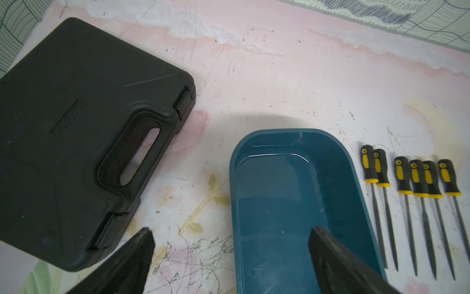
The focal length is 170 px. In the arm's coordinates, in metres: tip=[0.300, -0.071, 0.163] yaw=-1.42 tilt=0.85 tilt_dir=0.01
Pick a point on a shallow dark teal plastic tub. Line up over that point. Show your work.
Shallow dark teal plastic tub: at (280, 204)
Spot straight below the gripper: (216, 222)
Gap right in the image ≈ 0.095 m
Gap up in the image ≈ 0.022 m
Image right, in the arm's axes = (cos(yaw), sin(yaw)) = (cos(-1.42), sin(-1.42)) = (0.150, -0.989)
Image up, in the arm's axes = (-sin(yaw), cos(yaw)) = (0.989, 0.150)
Move = gap right × image right + gap up × image up = 0.095 × (0.150, -0.989) + 0.022 × (0.989, 0.150) = (0.036, -0.091) m
Goal = tip + move = (0.300, -0.071) + (0.036, -0.091) = (0.336, -0.162) m
Length of the move = √(0.036² + (-0.091)²) = 0.098 m
Already lined up (within 0.02 m)? 0.098 ≥ 0.02, so no
